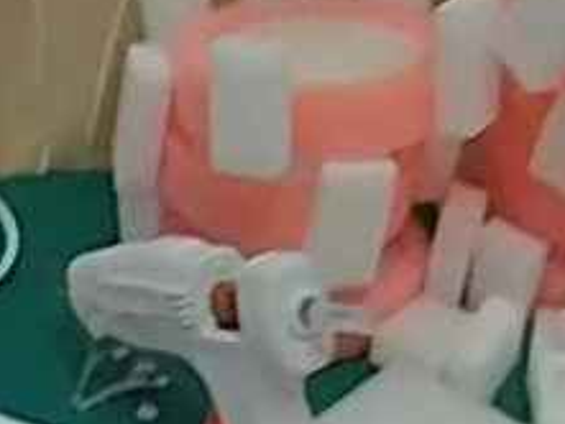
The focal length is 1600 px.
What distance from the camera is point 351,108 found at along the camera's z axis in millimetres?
560

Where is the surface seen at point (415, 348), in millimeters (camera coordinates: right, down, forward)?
(48, 50, 580)

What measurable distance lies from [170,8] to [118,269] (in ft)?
0.41

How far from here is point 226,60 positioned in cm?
53.0

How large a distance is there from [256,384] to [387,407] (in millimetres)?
92

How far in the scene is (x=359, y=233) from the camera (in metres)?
0.55

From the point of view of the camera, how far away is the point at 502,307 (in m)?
0.59

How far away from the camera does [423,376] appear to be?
0.57 metres

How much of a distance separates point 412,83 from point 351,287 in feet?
0.25

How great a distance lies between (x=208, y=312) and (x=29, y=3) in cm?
21.4

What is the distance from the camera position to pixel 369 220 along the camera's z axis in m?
0.55

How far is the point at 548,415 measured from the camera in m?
0.54

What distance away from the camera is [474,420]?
551 mm

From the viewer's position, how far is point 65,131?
26.48 inches

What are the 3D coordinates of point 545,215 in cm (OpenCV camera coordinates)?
(10.0, 0.2, 60.8)

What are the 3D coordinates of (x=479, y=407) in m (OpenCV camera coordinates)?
(0.069, 0.068, 0.555)
